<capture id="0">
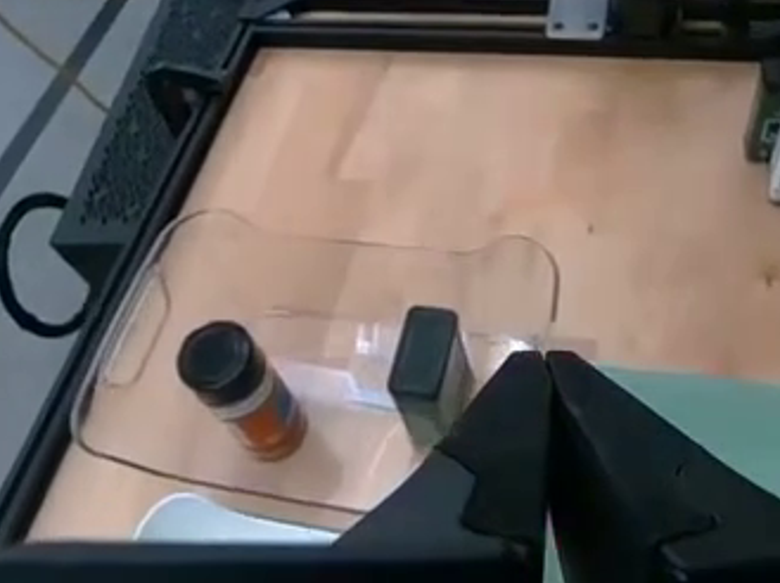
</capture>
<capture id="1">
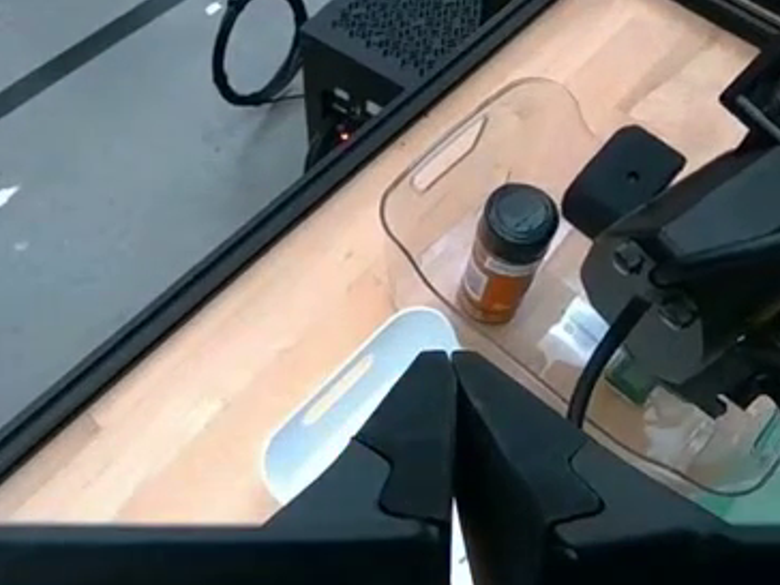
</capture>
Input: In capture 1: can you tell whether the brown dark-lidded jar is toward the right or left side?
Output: right
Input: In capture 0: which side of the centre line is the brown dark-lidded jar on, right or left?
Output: left
